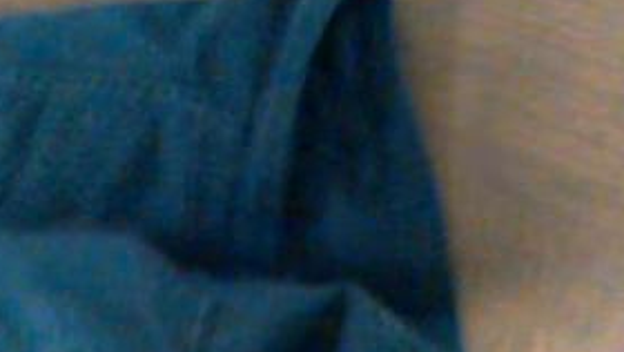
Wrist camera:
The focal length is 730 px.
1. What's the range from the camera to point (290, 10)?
20.5 centimetres
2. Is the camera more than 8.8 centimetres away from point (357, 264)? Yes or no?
yes
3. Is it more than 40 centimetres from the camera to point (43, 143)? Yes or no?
no
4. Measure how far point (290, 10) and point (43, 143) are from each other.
8.8 centimetres
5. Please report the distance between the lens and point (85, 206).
21.2 centimetres
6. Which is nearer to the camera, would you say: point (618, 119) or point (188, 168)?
point (618, 119)
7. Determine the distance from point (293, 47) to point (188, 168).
4.5 centimetres
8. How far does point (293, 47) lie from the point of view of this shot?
20.0 centimetres
